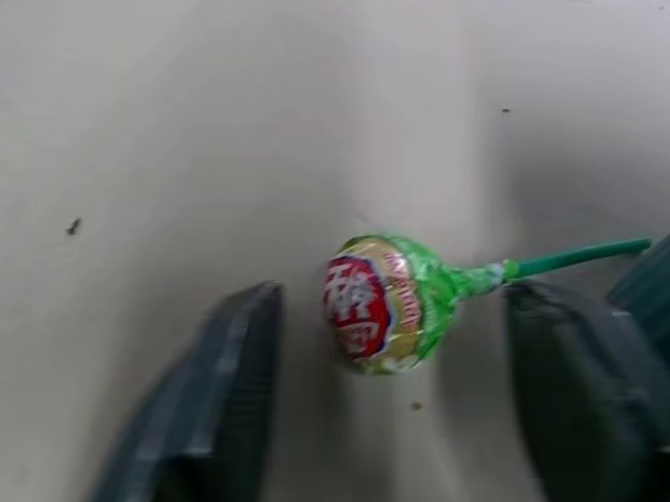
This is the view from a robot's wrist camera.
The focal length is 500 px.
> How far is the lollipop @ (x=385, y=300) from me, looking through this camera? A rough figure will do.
9 centimeters
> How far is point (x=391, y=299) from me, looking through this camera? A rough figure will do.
9 centimeters
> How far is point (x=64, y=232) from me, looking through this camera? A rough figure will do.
11 centimeters
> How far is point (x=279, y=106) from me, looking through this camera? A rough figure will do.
14 centimeters
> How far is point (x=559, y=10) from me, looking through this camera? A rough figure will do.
18 centimeters
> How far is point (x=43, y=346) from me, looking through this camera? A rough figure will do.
10 centimeters
